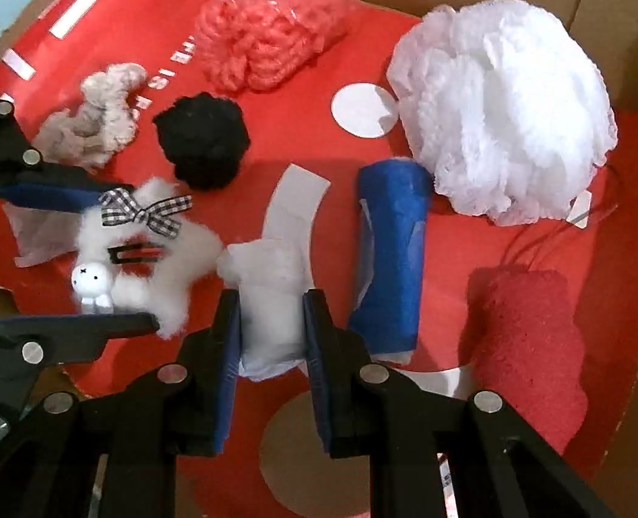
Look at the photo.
nearest to cam (the point at [16, 327]|the point at [195, 123]) = the point at [16, 327]
estimated 3D distance, the point at [16, 327] to the point at [459, 81] = 0.163 m
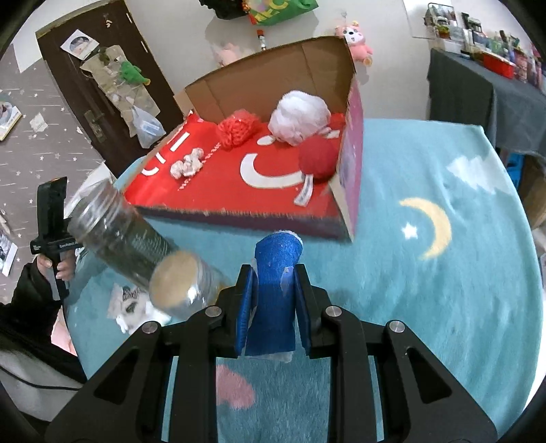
nearest to cam (the point at [285, 119]|the point at [229, 220]) = the point at [229, 220]
estimated 3D distance, the point at [399, 285] to the point at [321, 361] = 0.077 m
